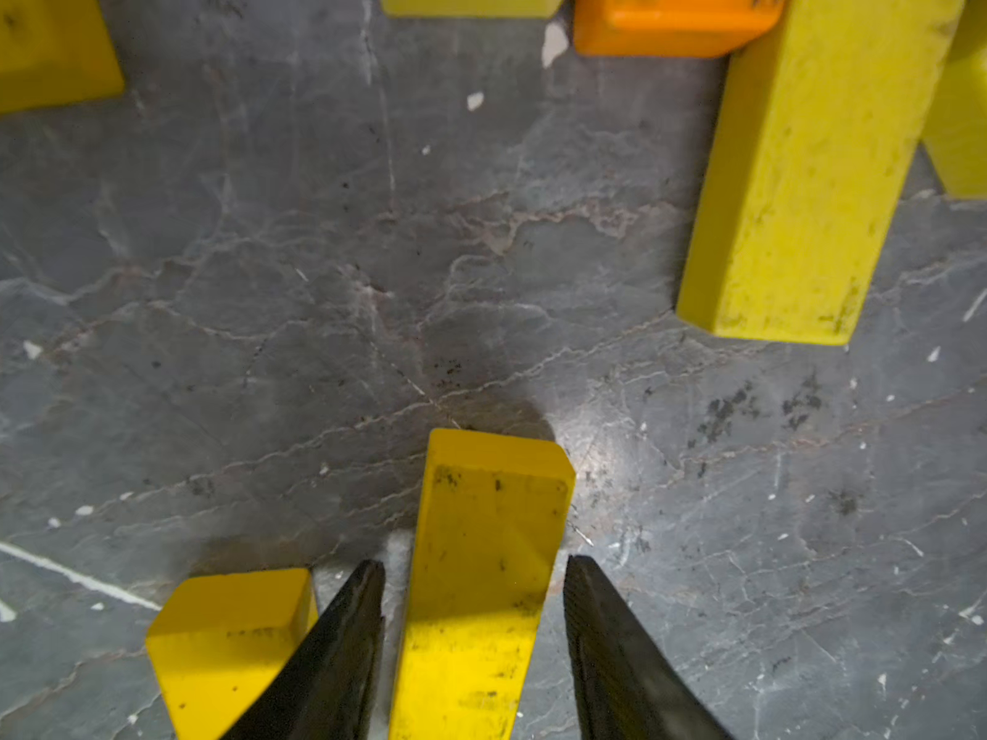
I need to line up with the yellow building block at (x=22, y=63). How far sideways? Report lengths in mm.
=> left 62 mm
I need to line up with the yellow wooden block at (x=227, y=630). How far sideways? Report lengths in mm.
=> left 50 mm
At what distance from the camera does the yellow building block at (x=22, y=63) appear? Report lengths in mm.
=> approximately 56 mm
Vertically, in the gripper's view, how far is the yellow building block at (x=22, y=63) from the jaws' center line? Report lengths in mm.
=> up 96 mm
